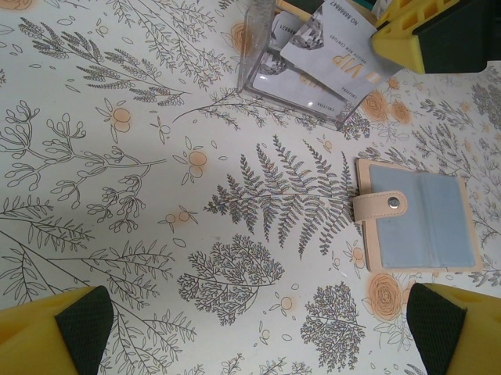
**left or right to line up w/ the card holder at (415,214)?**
right

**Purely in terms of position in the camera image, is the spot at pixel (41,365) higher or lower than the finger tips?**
lower

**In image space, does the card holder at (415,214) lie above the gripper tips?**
yes

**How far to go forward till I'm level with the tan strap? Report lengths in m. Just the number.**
0.152

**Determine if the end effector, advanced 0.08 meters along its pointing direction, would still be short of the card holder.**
yes

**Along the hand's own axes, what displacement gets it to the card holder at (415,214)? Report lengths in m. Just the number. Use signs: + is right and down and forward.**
[0.153, 0.078, 0.182]

